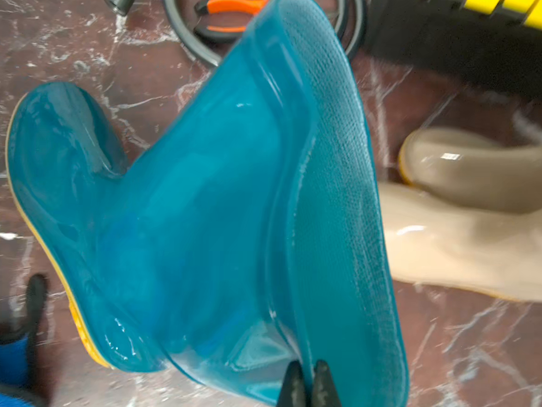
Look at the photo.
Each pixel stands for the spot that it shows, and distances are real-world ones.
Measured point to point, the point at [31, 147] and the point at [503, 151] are 419 millimetres apart.
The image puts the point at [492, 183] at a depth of 286 millimetres.
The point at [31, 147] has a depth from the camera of 273 millimetres.
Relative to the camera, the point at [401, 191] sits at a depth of 299 millimetres.
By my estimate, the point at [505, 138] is 359 millimetres from the camera.
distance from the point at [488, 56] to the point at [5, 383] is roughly 528 millimetres
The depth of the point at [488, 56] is 309 millimetres.
